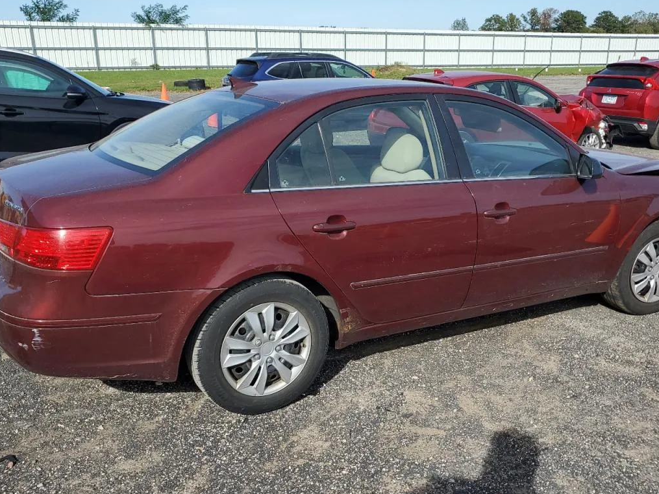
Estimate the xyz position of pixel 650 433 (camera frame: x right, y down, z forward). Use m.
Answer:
(1.61, 0.94, 3.19)

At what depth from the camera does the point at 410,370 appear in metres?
3.78

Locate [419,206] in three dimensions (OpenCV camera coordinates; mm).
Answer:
(491, -223, 3477)

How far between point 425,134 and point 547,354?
1.60m

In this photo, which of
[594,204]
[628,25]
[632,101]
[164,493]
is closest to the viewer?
[164,493]

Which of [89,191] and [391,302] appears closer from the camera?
[89,191]

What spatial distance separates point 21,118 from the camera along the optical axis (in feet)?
24.4

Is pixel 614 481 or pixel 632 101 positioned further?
pixel 632 101

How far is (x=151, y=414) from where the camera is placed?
3.34 metres

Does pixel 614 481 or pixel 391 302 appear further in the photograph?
pixel 391 302

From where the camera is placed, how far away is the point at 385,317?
3.59 m

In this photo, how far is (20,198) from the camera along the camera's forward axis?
9.78 ft

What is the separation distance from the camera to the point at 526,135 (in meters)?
4.08

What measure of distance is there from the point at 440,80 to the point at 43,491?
692 centimetres

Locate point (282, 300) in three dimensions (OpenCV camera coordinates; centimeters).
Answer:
(-24, 27, 319)

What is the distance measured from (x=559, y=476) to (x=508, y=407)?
59cm

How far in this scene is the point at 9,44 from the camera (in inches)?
1209

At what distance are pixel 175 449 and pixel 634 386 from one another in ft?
8.39

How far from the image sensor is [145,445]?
10.1 ft

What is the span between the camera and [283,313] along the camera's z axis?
10.7 ft

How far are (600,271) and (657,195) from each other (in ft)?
2.23

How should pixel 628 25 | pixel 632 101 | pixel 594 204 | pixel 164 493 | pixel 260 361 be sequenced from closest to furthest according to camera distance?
pixel 164 493 → pixel 260 361 → pixel 594 204 → pixel 632 101 → pixel 628 25

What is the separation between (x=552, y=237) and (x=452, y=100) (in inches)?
41.2
